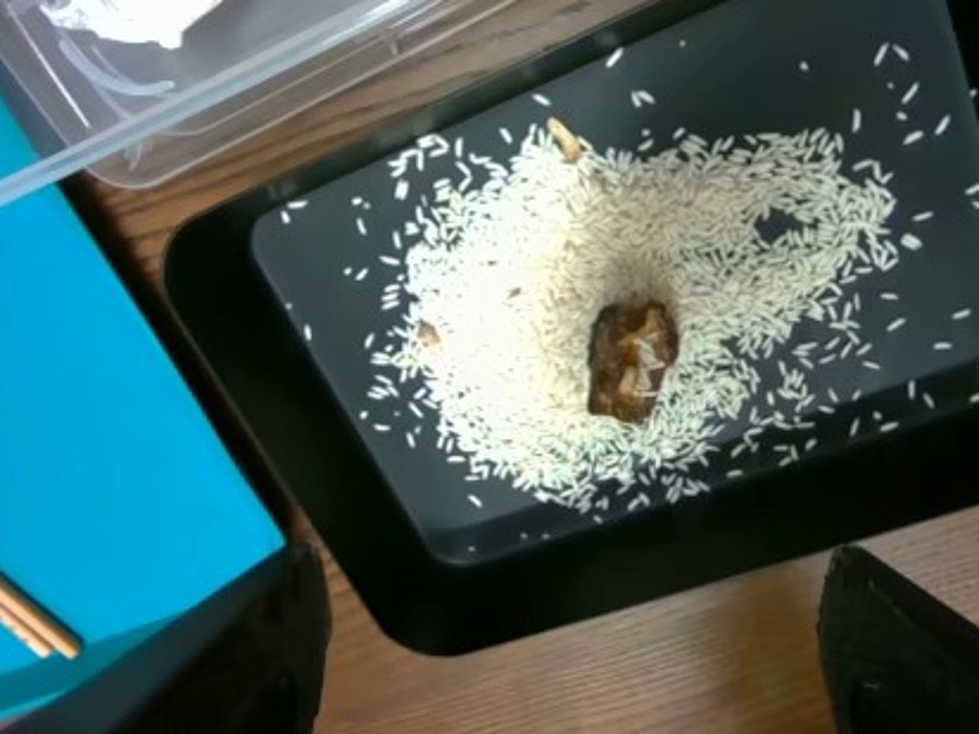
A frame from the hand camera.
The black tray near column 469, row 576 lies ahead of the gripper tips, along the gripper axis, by 0.174 metres.
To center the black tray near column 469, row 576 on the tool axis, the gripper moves 0.044 metres to the left and 0.167 metres down.
